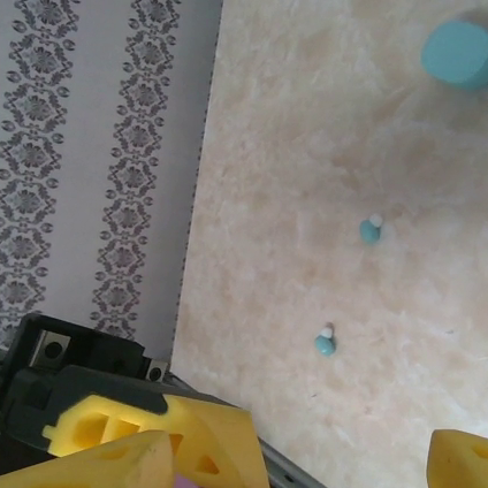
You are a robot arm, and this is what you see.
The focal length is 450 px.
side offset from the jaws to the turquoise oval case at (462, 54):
Right: 0.118m.
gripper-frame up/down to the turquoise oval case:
Up: 0.079m.
